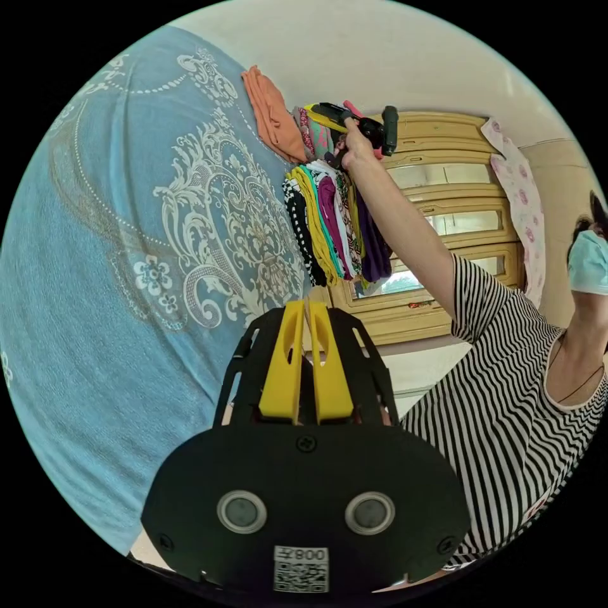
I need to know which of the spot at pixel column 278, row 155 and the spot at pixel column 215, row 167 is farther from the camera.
The spot at pixel column 278, row 155.
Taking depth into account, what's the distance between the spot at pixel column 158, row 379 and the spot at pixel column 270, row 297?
Approximately 32.4 cm.
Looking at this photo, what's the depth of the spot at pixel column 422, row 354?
Approximately 200.4 cm.
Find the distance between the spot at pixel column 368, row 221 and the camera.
Approximately 65.2 cm.
